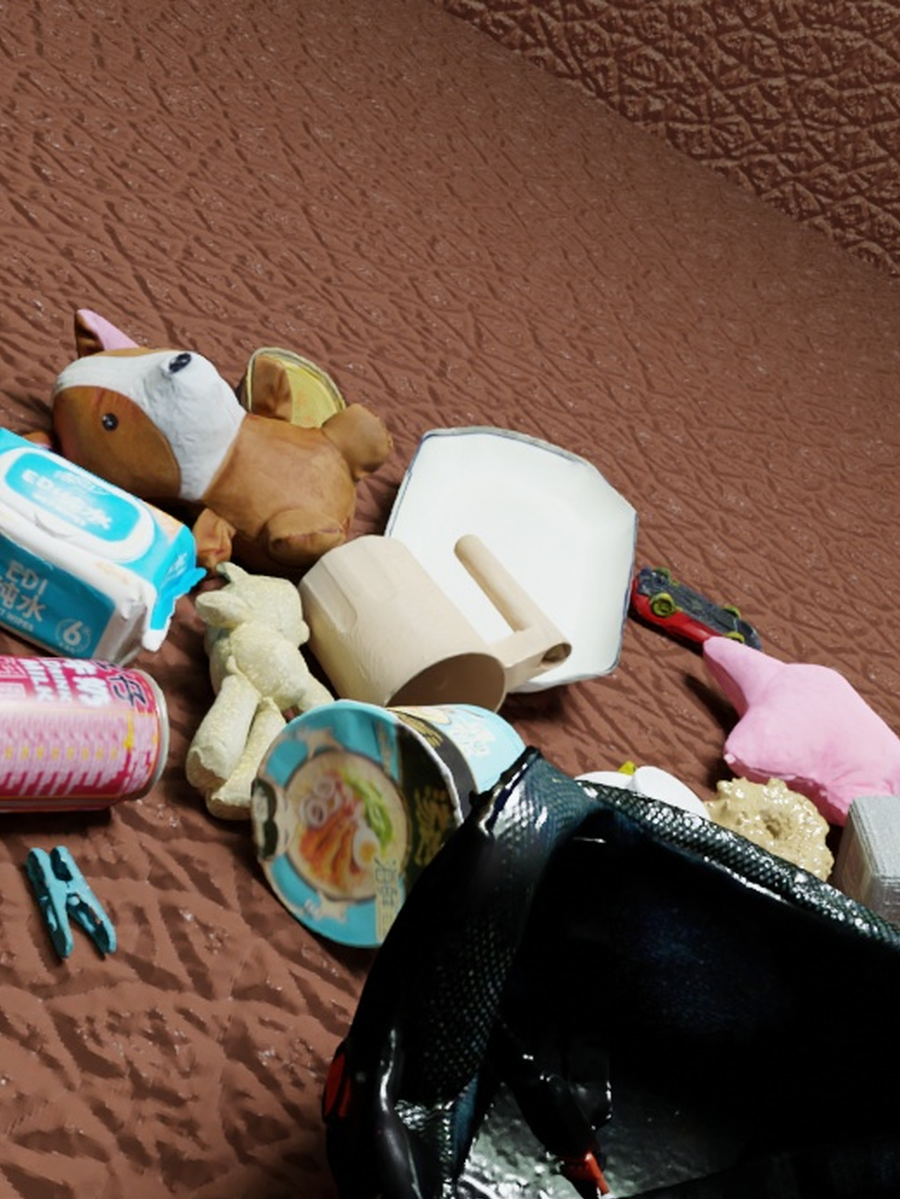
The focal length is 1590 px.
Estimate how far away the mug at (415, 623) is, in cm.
87.6
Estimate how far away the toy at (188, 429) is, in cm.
90.7
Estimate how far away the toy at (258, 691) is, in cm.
79.8
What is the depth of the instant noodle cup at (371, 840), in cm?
75.8
